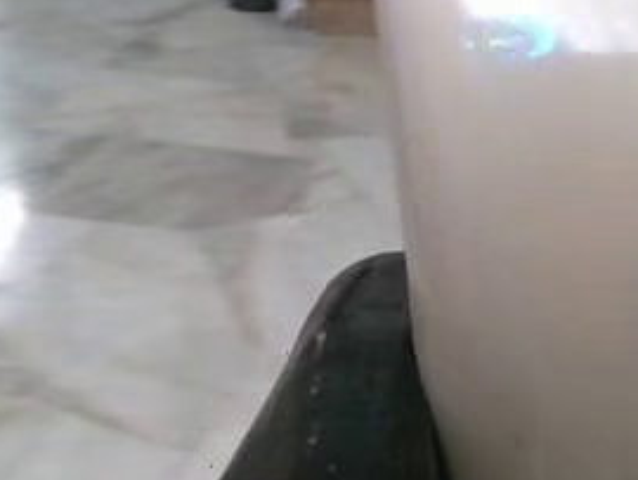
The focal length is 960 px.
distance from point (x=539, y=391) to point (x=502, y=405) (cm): 0.3
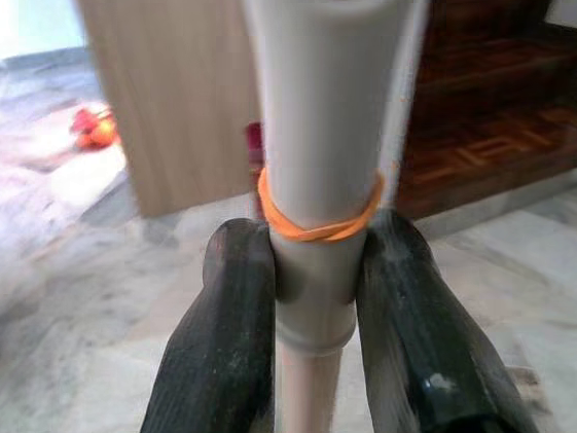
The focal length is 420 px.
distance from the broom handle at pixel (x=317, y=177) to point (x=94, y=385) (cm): 99.5
